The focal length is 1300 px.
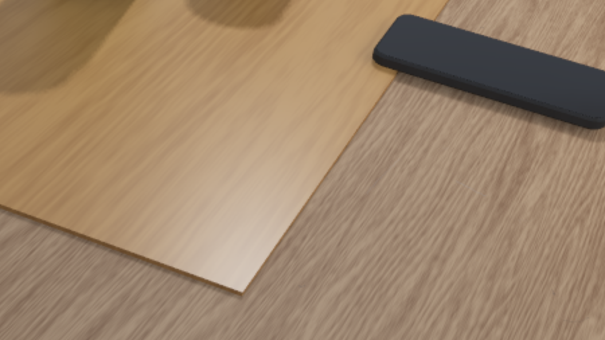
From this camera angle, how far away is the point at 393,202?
699mm

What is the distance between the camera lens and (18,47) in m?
0.772

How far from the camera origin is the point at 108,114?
0.723m

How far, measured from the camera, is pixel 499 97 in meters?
0.806

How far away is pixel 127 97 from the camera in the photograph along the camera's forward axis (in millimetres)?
743

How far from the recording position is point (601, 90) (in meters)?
0.826

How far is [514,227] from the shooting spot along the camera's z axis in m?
0.697

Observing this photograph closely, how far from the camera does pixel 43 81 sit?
0.743 metres

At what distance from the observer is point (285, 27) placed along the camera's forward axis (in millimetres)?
850
